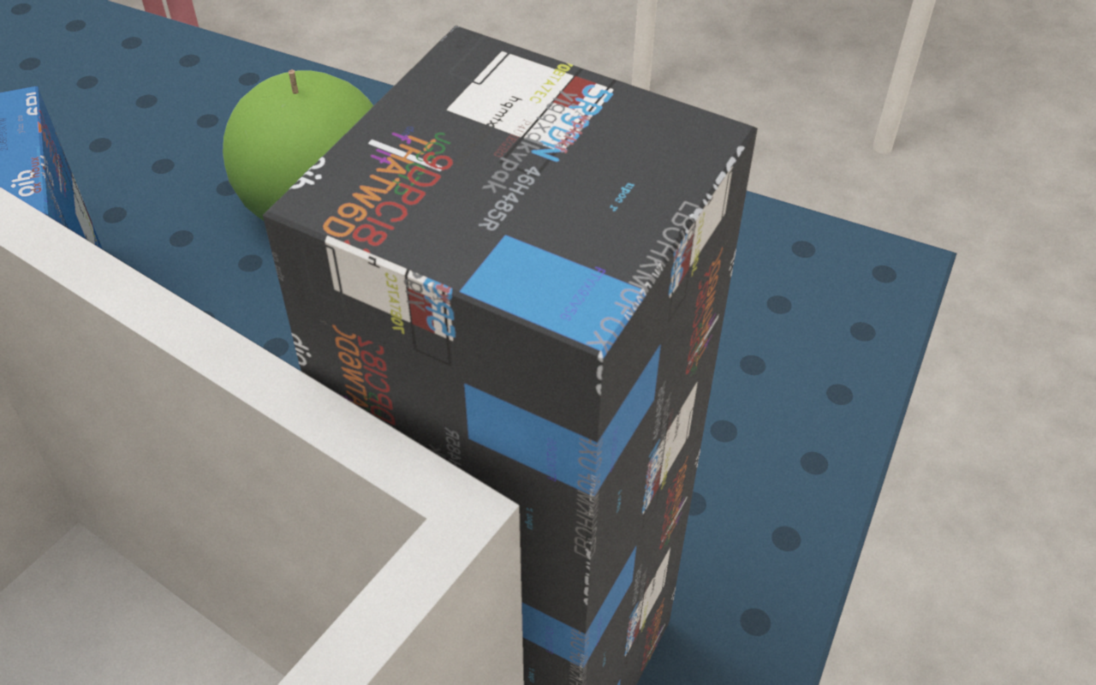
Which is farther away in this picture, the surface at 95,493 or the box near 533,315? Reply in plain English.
As for the surface at 95,493 and the box near 533,315, the farther away is the surface at 95,493.
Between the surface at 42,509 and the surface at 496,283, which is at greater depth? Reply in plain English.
Between the surface at 42,509 and the surface at 496,283, the more distant from the lens is the surface at 42,509.
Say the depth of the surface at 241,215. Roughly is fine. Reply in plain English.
The range from the camera to the surface at 241,215 is 528 mm.
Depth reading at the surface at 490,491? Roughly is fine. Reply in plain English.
The scene depth at the surface at 490,491 is 235 mm.
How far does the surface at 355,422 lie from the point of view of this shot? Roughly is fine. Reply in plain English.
The z-distance from the camera to the surface at 355,422 is 245 mm.
